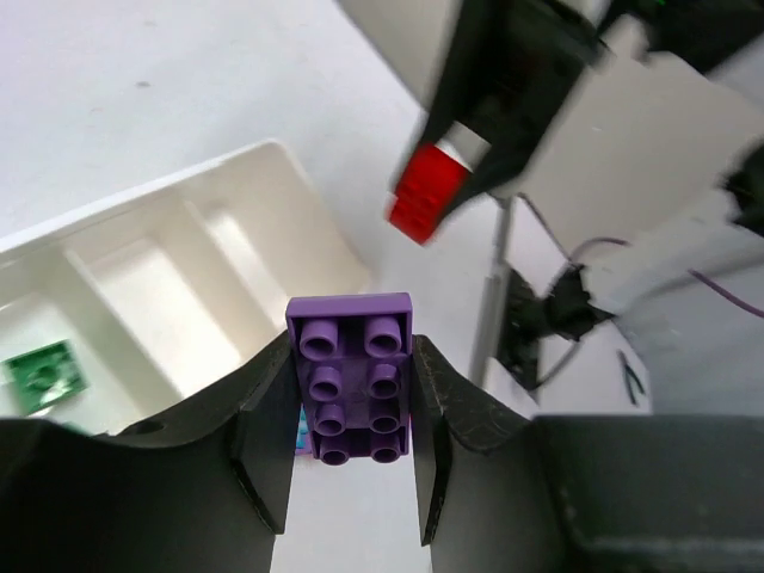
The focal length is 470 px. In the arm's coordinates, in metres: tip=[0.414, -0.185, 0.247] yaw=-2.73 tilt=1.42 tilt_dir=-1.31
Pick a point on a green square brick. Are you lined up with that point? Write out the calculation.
Green square brick: pixel (45, 376)
Spot straight below the gripper: (123, 437)
Error right in the image ≈ -0.056 m
Error up in the image ≈ 0.025 m
Image right, in the arm's axes = (cos(yaw), sin(yaw)) = (cos(-2.73), sin(-2.73)) = (-0.916, -0.400)
Image up, in the arm's axes = (-sin(yaw), cos(yaw)) = (0.400, -0.916)
Move = error right × image right + error up × image up = -0.056 × (-0.916, -0.400) + 0.025 × (0.400, -0.916) = (0.061, -0.001) m
Target = tip + move = (0.414, -0.185) + (0.061, -0.001) = (0.475, -0.186) m
Distance to move = √(0.061² + (-0.001)²) = 0.061 m
Lined up (within 0.02 m)? 0.061 ≥ 0.02, so no
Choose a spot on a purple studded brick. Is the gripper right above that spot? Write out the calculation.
Purple studded brick: pixel (351, 340)
Spot straight below the gripper: (123, 437)
Error right in the image ≈ -0.013 m (measured parallel to the ground, though from here the point appears right of the landing spot)
Error up in the image ≈ -0.006 m (measured parallel to the ground, though from here the point appears above the landing spot)
Image right, in the arm's axes = (cos(yaw), sin(yaw)) = (cos(-2.73), sin(-2.73)) = (-0.916, -0.400)
Image up, in the arm's axes = (-sin(yaw), cos(yaw)) = (0.400, -0.916)
Move = error right × image right + error up × image up = -0.013 × (-0.916, -0.400) + (-0.006) × (0.400, -0.916) = (0.010, 0.011) m
Target = tip + move = (0.414, -0.185) + (0.010, 0.011) = (0.424, -0.174) m
Distance to move = √(0.010² + 0.011²) = 0.015 m
Lined up (within 0.02 m)? 0.015 < 0.02, so yes
